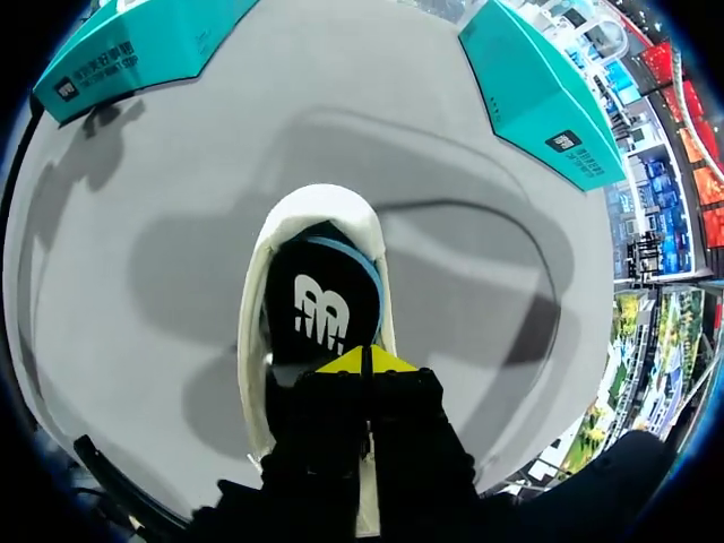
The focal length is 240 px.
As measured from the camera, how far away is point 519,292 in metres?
0.267

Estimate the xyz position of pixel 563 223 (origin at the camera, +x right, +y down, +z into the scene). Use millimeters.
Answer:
(360, -69, 327)

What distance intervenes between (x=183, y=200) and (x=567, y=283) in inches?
21.60

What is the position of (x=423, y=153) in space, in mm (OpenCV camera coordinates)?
(62, -118, 240)

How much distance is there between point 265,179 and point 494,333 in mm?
295

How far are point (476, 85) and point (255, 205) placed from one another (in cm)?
39.0

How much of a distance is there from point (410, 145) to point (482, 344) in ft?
0.778

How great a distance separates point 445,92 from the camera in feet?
0.873

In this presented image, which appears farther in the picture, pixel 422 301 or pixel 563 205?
pixel 563 205

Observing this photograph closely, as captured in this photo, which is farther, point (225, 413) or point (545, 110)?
point (545, 110)

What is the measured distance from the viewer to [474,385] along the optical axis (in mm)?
234

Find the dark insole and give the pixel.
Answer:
(324, 306)

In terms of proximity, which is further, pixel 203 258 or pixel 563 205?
pixel 563 205

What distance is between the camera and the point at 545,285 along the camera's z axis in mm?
290

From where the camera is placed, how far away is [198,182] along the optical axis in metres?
0.170

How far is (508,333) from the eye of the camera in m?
0.256

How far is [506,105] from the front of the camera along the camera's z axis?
24.8 centimetres

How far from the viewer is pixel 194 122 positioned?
16.9 cm
